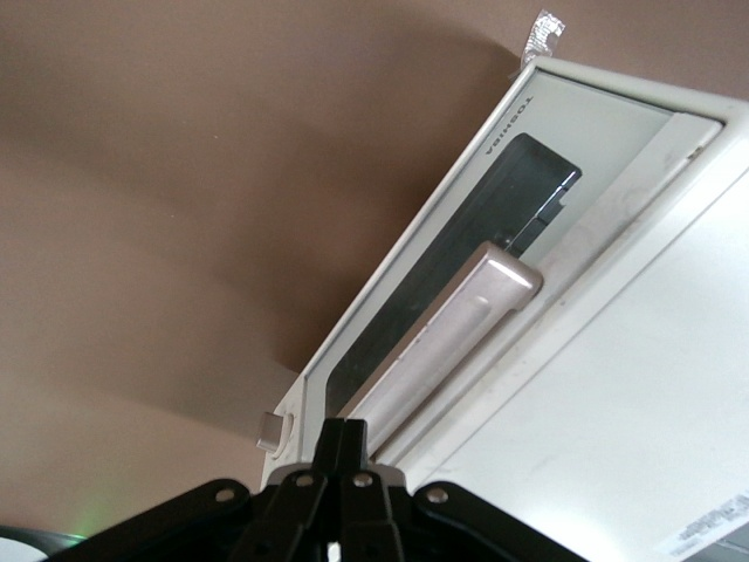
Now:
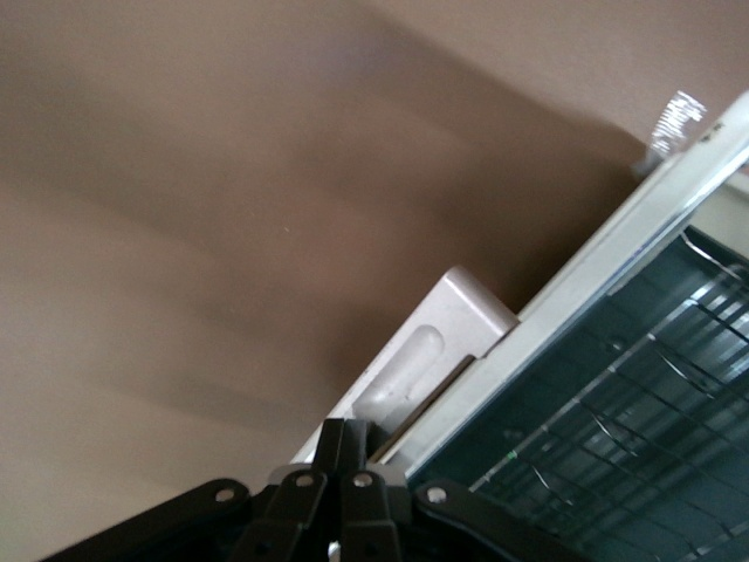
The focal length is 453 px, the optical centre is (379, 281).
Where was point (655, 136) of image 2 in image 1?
[527, 50]
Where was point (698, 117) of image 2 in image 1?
[558, 32]
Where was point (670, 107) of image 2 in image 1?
[537, 24]
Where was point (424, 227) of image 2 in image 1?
[336, 135]
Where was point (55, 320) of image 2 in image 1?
[7, 228]
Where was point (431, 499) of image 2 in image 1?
on the gripper
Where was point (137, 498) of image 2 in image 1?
[96, 409]
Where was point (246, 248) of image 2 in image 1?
[180, 156]
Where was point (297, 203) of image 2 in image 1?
[223, 112]
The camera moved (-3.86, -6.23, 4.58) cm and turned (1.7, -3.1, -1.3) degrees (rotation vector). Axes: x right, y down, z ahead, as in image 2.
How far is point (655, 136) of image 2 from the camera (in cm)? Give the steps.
Match in image 1: (527, 50)
Lens distortion: small
Without the rotation = (527, 50) rotated by (-1.7, 3.1, 1.3) degrees = (557, 66)
Disparity in x = 557 - 655 = -98 px
Pixels from centre = 557 - 379 = 178 px
Depth = (focal length * move right - pixels from centre * move ahead) / disparity = (453 * (-3.86) - 178 * 4.58) / (-98) = (-1748.58 - 815.24) / (-98) = -2563.82 / (-98) = 26.2 cm
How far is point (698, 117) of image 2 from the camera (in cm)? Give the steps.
Match in image 1: (558, 32)
Lens distortion: small
Without the rotation = (558, 32) rotated by (-1.7, 3.1, 1.3) degrees = (589, 48)
Disparity in x = 589 - 698 = -109 px
Pixels from centre = 589 - 379 = 210 px
Depth = (focal length * move right - pixels from centre * move ahead) / disparity = (453 * (-3.86) - 210 * 4.58) / (-109) = (-1748.58 - 961.8) / (-109) = -2710.38 / (-109) = 24.9 cm
